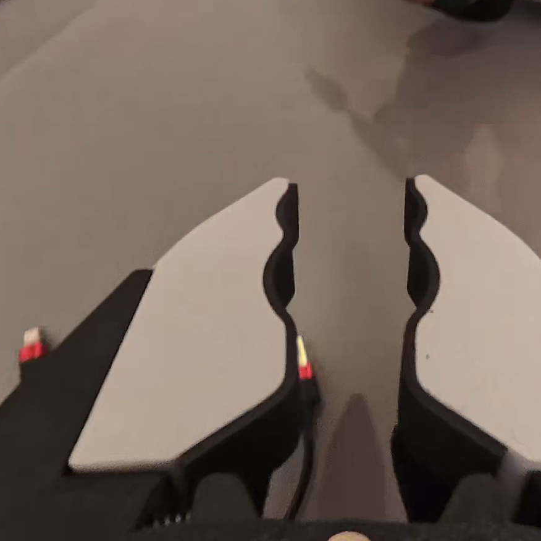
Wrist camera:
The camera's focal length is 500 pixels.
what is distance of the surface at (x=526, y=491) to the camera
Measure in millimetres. From the lens, the surface at (x=526, y=491) is about 61 mm away.
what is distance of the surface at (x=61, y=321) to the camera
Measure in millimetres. From the lens, the surface at (x=61, y=321) is about 246 mm away.
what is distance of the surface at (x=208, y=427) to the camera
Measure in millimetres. From the lens, the surface at (x=208, y=427) is about 71 mm away.
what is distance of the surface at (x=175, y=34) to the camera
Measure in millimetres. From the lens, the surface at (x=175, y=34) is about 324 mm away.
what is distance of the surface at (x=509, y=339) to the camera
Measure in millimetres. From the lens, the surface at (x=509, y=339) is about 75 mm away.
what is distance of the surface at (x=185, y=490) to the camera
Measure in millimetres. From the lens, the surface at (x=185, y=490) is about 69 mm away.
